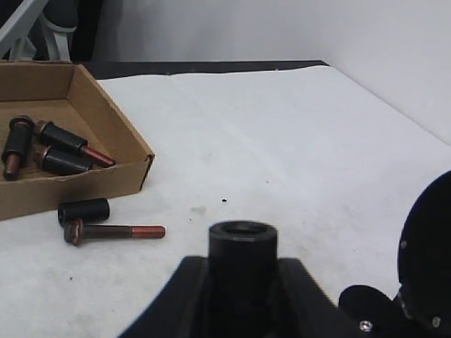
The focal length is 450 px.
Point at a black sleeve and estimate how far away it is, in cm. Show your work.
Location: (242, 245)
Edge pixels: (210, 294), (273, 296)
Span in pixels = sqrt((273 - 210)^2 + (296 - 294)^2) = 63 px
True span: about 1.5 cm
Distance = focal length * true span / span in pixels = 450 * 1.5 / 63 = 10.7 cm
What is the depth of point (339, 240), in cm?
43.6
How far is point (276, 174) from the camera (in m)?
0.491
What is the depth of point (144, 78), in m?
0.572
